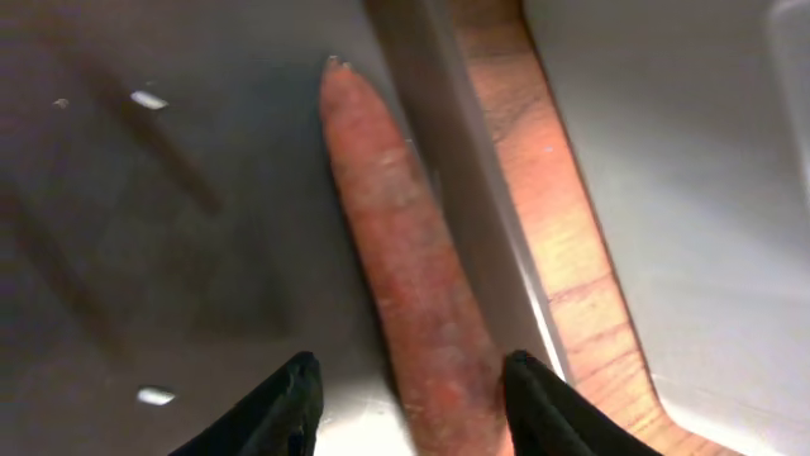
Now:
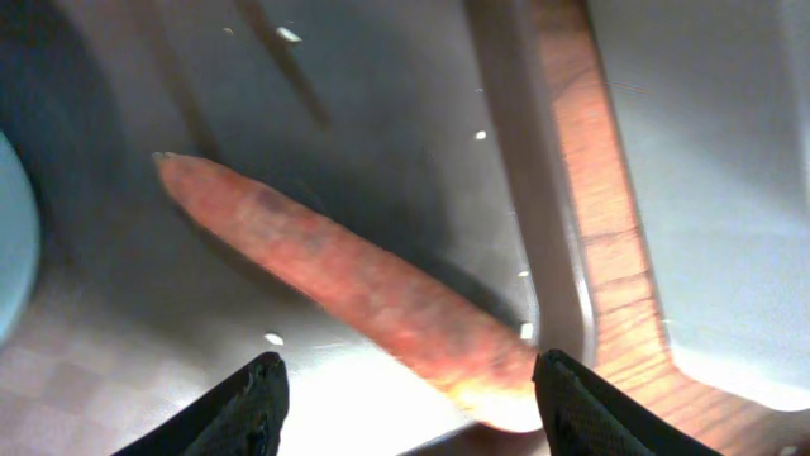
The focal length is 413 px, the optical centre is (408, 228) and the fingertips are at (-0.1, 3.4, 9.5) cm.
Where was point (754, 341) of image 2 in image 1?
[756, 408]
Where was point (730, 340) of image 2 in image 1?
[730, 403]
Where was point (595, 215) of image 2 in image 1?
[563, 268]
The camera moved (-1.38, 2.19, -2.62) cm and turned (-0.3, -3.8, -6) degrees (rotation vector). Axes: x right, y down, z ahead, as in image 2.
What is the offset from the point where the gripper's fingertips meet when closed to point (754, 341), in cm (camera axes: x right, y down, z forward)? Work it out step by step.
Same point in image 1: (756, 408)
Lens distortion: small
Without the rotation = (756, 408) rotated by (0.3, 3.8, 6) degrees = (782, 455)
Disparity in y = 455 - 341 = 114 px
Pixels from centre = 455 - 228 = 227 px
Depth = (focal length * move down - pixels from centre * move ahead) / disparity = (413 * 2.19 - 227 * (-2.62)) / 114 = (904.47 - (-594.74)) / 114 = 1499.21 / 114 = 13.2 cm
Right of the camera ~ 11.3 cm
Down from the camera ~ 3.7 cm
From the fingertips = (right, down, depth) - fingertips = (11.3, 3.7, 13.2) - (-0.1, 3.4, 9.5) = (11.4, 0.3, 3.7) cm
Between the fingers? no
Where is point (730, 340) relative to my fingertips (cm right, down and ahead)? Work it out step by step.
Same point in image 1: (730, 403)
Lens distortion: small
Without the rotation = (730, 403) rotated by (0.3, 3.8, 6) degrees = (754, 446)
Disparity in y = 446 - 340 = 106 px
Pixels from centre = 446 - 228 = 218 px
Depth = (focal length * move down - pixels from centre * move ahead) / disparity = (413 * 2.19 - 218 * (-2.62)) / 106 = (904.47 - (-571.16)) / 106 = 1475.63 / 106 = 13.9 cm
Right of the camera ~ 11.0 cm
Down from the camera ~ 3.8 cm
From the fingertips = (right, down, depth) - fingertips = (11.0, 3.8, 13.9) - (-0.1, 3.4, 9.5) = (11.1, 0.4, 4.4) cm
Between the fingers? no
